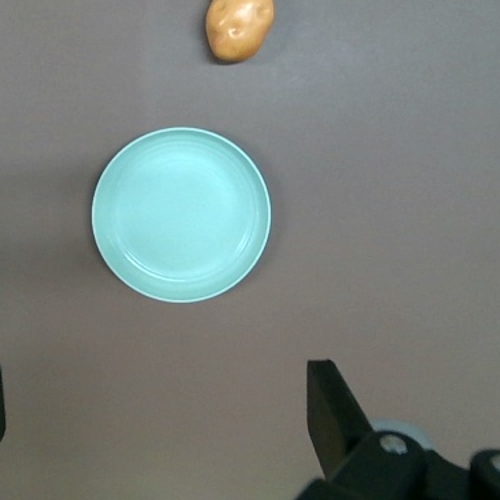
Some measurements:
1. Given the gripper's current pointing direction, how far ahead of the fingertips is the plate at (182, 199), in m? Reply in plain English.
About 0.43 m, forward only.
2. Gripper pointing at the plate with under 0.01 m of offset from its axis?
No
